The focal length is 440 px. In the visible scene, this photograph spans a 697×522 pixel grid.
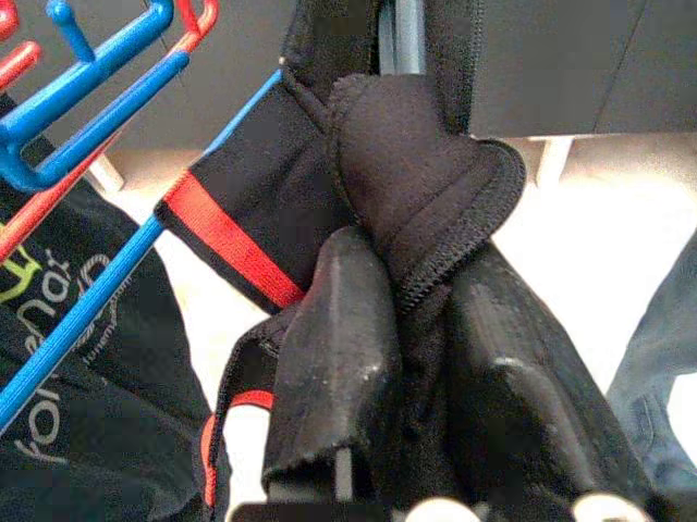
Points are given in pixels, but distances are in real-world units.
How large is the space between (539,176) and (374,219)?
90.2 centimetres

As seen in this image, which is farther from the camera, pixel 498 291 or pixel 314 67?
pixel 314 67

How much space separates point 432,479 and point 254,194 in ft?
0.23

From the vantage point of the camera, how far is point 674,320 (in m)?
0.39

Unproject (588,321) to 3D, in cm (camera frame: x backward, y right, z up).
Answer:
(-75.8, 41.7, -11.7)

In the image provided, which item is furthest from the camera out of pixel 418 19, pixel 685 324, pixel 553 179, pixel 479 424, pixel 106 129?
pixel 553 179

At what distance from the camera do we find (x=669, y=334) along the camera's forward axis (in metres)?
0.39

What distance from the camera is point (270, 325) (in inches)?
3.72

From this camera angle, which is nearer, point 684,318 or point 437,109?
point 437,109

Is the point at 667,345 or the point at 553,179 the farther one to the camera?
the point at 553,179

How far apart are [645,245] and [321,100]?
0.94m

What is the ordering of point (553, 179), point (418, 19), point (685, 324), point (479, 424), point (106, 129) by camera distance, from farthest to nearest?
1. point (553, 179)
2. point (685, 324)
3. point (106, 129)
4. point (418, 19)
5. point (479, 424)

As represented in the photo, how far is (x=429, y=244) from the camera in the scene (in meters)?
0.06

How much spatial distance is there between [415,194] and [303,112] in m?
0.06

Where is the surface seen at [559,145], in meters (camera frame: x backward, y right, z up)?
(-0.796, 0.383, 0.200)

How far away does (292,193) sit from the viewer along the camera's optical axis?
0.348 ft

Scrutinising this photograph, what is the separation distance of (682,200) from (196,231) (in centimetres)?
105.7

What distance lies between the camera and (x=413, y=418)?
0.07m

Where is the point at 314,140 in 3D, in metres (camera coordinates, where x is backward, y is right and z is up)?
(-0.109, -0.009, 0.028)

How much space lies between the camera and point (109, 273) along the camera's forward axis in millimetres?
113

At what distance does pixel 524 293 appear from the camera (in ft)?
0.20

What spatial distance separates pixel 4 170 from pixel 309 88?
83 mm

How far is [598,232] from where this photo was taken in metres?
0.87
